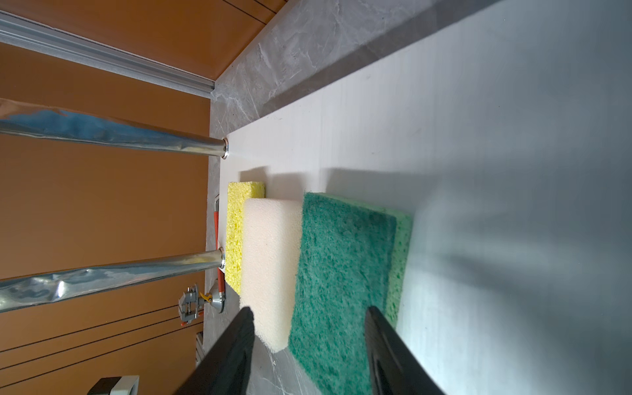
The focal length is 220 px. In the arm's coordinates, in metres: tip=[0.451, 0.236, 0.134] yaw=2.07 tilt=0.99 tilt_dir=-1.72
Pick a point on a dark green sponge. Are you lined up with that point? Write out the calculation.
Dark green sponge: at (341, 274)
Where the gripper would land, going straight down: (360, 299)
Offset right in the image ≈ -0.013 m
Offset up in the image ≈ 0.010 m
Image right, in the arm's axes = (cos(yaw), sin(yaw)) = (cos(2.07), sin(2.07)) = (-0.479, 0.878)
Image up, in the arm's axes = (-sin(yaw), cos(yaw)) = (-0.878, -0.479)
Move = offset right × image right + offset up × image up = -0.013 × (-0.479, 0.878) + 0.010 × (-0.878, -0.479) = (-0.003, -0.016) m
New position = tip + move = (0.451, 0.236) + (-0.003, -0.016) = (0.448, 0.220) m
Distance to move = √((-0.003)² + (-0.016)²) = 0.016 m
Lined up (within 0.02 m)? 0.016 < 0.02, so yes
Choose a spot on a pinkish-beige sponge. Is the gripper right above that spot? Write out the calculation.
Pinkish-beige sponge: at (270, 255)
Where the gripper would land, going straight down: (360, 299)
Offset right in the image ≈ -0.091 m
Offset up in the image ≈ 0.008 m
Image right, in the arm's axes = (cos(yaw), sin(yaw)) = (cos(2.07), sin(2.07)) = (-0.479, 0.878)
Image up, in the arm's axes = (-sin(yaw), cos(yaw)) = (-0.878, -0.479)
Move = offset right × image right + offset up × image up = -0.091 × (-0.479, 0.878) + 0.008 × (-0.878, -0.479) = (0.037, -0.084) m
New position = tip + move = (0.451, 0.236) + (0.037, -0.084) = (0.488, 0.152) m
Distance to move = √(0.037² + (-0.084)²) = 0.092 m
Lined up (within 0.02 m)? 0.092 ≥ 0.02, so no
